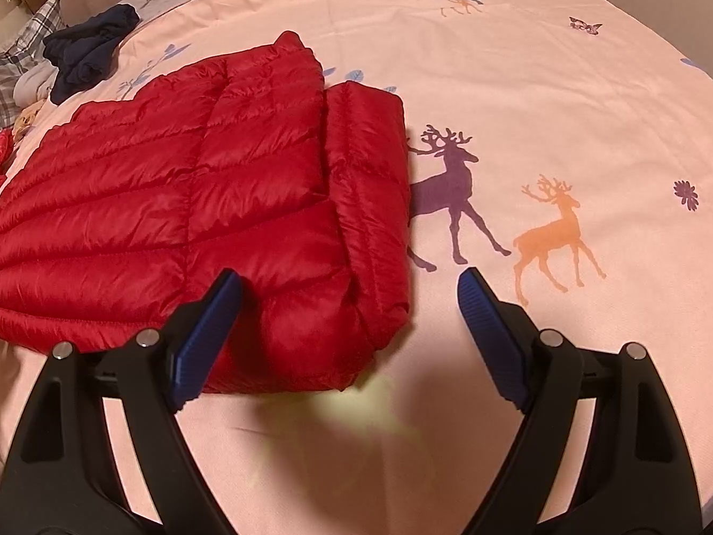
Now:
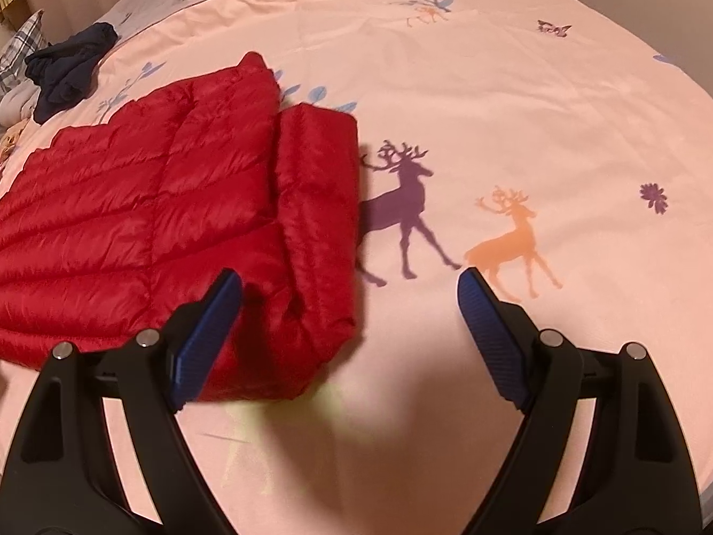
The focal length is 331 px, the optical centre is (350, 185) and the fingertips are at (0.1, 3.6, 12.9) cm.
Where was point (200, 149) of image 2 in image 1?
[242, 123]
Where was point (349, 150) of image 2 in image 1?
[398, 131]
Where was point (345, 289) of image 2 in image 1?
[401, 272]
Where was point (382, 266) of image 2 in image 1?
[432, 251]
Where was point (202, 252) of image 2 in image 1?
[247, 230]
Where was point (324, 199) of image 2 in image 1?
[378, 177]
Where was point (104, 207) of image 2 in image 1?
[134, 181]
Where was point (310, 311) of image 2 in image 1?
[365, 295]
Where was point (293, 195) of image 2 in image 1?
[346, 173]
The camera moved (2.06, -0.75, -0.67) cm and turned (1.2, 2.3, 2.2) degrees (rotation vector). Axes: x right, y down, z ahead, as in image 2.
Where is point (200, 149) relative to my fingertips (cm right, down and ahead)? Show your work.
In image 1: (242, 123)
Lens distortion: too large to triangulate
Depth ≈ 18.3 cm
Right of the camera ≈ -9.0 cm
Down from the camera ≈ -2.1 cm
Offset = (right, down, depth) - fingertips = (-9.0, -2.1, 18.3) - (0.1, 3.6, 12.9) = (-9.1, -5.7, 5.4) cm
Between the fingers? no
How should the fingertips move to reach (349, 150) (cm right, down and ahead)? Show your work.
In image 1: (398, 131)
Lens distortion: small
Without the rotation = (398, 131) rotated by (-1.2, -2.3, -2.2) degrees = (382, 137)
Shift in x = 382 - 349 = 33 px
Pixels from centre = 382 - 350 = 32 px
Depth = (focal length × move right - pixels from centre × move ahead) / shift = (331 × 2.06 - 32 × (-0.67)) / 33 = (681.86 - (-21.44)) / 33 = 703.3 / 33 = 21.3 cm
Right of the camera = (x - centre x) × depth / focal length = (349 - 350) × 21.3 / 331 = -0.1 cm
Down from the camera = (y - centre y) × depth / focal length = (150 - 185) × 21.3 / 331 = -2.3 cm
Offset = (right, down, depth) - fingertips = (-0.1, -2.3, 21.3) - (0.1, 3.6, 12.9) = (-0.2, -5.9, 8.4) cm
Between the fingers? no
